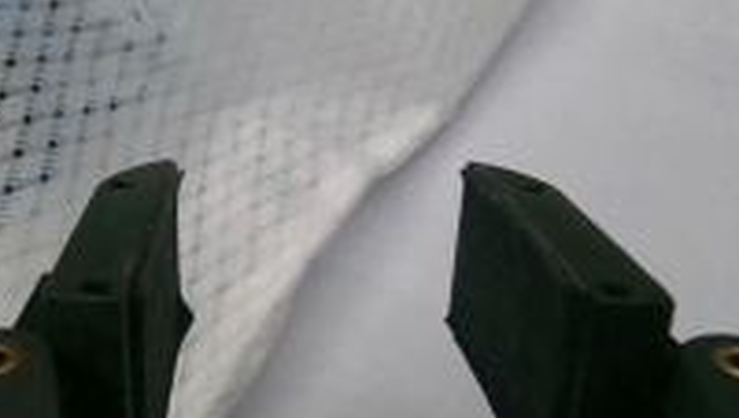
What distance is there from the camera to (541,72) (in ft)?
0.75

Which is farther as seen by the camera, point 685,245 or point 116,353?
point 685,245

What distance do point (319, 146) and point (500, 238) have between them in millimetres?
106

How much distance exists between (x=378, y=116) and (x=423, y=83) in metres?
0.02

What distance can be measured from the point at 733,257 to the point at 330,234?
8.8 cm

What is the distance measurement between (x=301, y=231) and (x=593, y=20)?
4.80 inches

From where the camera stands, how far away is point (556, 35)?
0.24 metres

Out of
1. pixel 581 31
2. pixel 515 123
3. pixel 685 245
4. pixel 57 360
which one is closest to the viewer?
pixel 57 360

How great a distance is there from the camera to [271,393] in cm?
15.9

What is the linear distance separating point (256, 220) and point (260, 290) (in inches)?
0.73

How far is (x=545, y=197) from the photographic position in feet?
0.31

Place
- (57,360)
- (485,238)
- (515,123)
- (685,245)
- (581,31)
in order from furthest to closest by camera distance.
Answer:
1. (581,31)
2. (515,123)
3. (685,245)
4. (485,238)
5. (57,360)

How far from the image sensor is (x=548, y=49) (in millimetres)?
236

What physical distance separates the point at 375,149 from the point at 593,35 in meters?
0.09

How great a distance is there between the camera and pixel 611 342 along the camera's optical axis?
76 mm

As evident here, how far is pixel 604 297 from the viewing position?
0.07 metres

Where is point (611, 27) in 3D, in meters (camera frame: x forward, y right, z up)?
(0.244, 0.069, 0.053)

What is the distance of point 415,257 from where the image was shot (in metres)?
0.18

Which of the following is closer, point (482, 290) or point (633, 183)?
point (482, 290)

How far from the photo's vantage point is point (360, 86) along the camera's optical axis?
210 mm

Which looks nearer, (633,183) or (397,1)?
(633,183)

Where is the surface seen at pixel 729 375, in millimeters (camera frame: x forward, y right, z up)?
(73, 30, -14)

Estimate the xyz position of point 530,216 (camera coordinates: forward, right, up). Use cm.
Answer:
(9.0, 1.7, -0.1)
